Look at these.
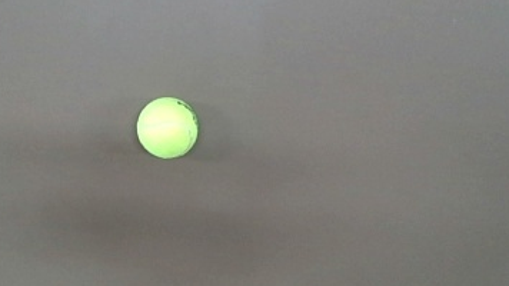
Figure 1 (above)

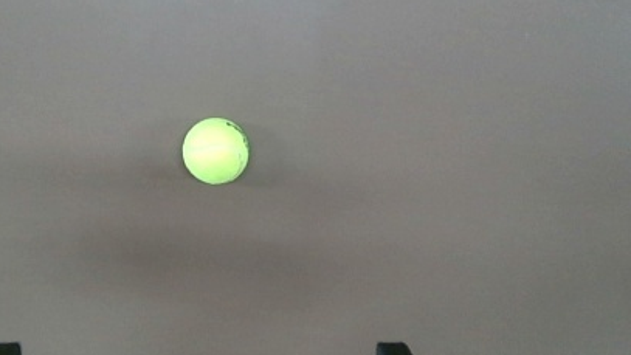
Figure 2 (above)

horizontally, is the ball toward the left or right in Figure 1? left
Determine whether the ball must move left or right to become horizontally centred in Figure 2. right
